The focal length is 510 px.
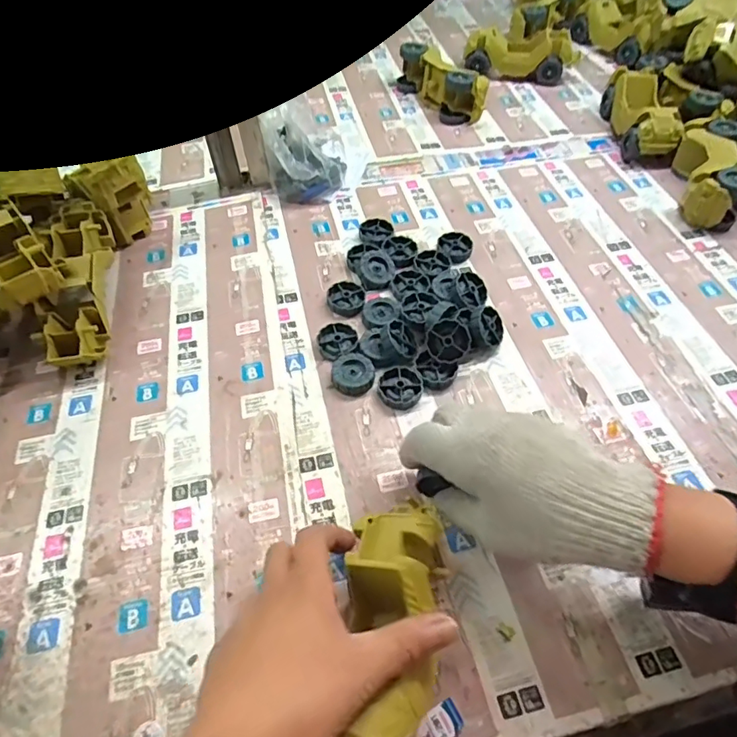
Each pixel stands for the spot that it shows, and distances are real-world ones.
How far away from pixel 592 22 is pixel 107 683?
1088mm

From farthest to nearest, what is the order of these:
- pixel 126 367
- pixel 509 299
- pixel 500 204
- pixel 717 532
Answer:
pixel 500 204, pixel 509 299, pixel 126 367, pixel 717 532

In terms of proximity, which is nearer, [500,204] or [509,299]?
[509,299]

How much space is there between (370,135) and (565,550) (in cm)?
62.1

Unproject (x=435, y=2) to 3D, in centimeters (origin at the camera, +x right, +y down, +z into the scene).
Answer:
(13.0, -71.4, 100.4)

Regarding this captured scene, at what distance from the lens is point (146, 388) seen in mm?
471

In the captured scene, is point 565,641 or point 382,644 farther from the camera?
point 565,641

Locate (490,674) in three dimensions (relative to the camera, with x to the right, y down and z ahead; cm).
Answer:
(7.8, 19.7, 33.1)

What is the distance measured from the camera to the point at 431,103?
0.770 meters

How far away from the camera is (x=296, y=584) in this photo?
0.979ft

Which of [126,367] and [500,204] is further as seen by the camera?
[500,204]

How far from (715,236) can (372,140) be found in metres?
0.444

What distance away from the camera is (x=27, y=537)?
0.394m

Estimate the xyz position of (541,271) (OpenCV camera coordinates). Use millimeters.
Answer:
(187, -105, 559)

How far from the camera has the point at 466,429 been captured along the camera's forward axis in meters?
0.337

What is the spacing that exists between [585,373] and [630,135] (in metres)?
0.382

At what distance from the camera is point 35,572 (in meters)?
0.377

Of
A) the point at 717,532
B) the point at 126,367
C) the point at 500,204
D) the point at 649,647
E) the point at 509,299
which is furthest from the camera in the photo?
the point at 500,204

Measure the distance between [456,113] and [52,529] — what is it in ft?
2.303

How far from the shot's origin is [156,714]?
32.0cm

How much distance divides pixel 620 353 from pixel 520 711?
320 mm

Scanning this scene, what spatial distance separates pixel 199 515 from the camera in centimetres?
39.7

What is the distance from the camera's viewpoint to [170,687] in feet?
1.077
